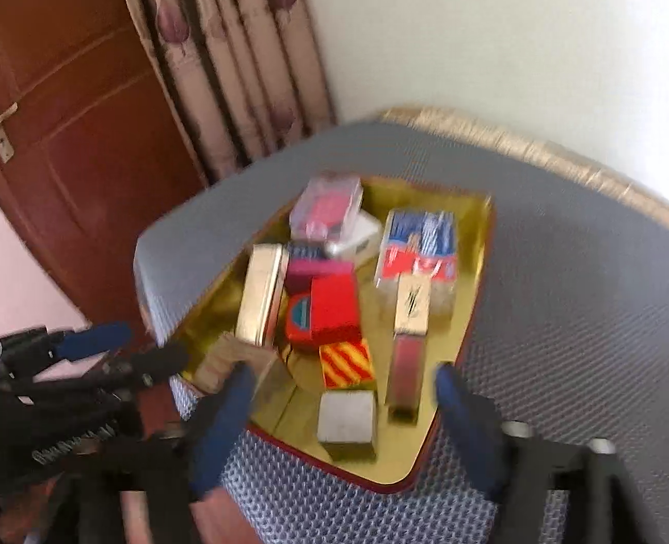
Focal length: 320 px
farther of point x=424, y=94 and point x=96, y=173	point x=96, y=173
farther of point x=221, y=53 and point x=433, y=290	point x=221, y=53
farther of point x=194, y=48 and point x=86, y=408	point x=194, y=48
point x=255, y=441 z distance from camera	189 millimeters
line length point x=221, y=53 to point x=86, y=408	787 millimeters
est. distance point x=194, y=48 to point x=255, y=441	783 millimeters
